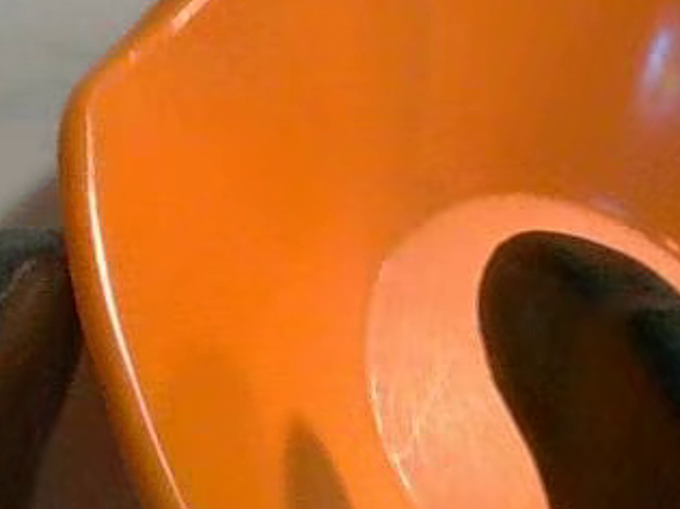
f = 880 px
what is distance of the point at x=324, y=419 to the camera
approximately 12.6 centimeters
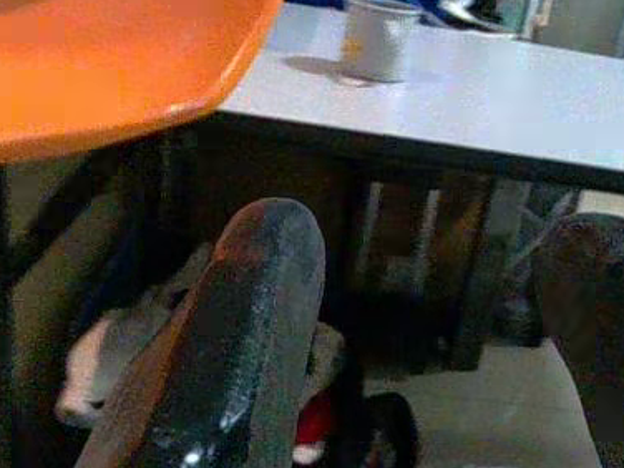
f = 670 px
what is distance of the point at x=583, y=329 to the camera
approximately 8.5 centimeters
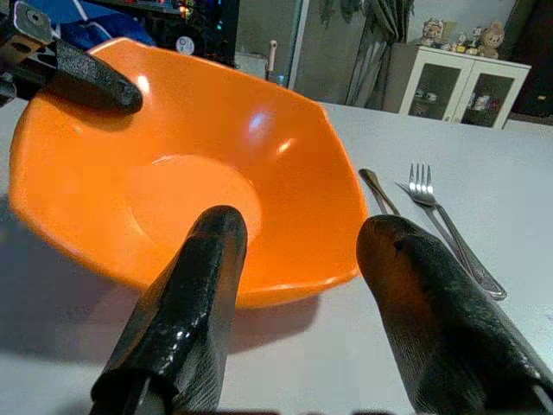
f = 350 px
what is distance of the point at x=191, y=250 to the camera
approximately 7.2 centimeters
